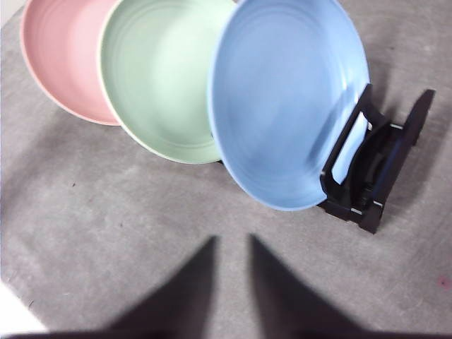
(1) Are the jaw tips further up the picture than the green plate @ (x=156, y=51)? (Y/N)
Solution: N.
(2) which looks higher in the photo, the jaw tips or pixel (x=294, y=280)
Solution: In the photo, the jaw tips appear higher than pixel (x=294, y=280).
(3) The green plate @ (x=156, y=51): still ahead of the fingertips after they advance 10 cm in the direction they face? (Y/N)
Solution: Y
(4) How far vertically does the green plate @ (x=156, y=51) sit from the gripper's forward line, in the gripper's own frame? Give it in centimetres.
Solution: It's 6.5 cm up.
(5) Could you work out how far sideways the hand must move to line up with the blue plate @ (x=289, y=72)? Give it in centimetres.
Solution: Estimate: 5.4 cm to the right.
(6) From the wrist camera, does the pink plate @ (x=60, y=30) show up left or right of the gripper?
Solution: I'd say left.
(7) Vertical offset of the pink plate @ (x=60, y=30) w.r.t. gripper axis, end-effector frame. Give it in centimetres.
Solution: About 9.0 cm up.
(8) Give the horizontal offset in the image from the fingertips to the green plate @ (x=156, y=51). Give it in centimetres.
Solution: 8.3 cm to the left.
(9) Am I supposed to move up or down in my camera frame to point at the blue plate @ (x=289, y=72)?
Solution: Up.
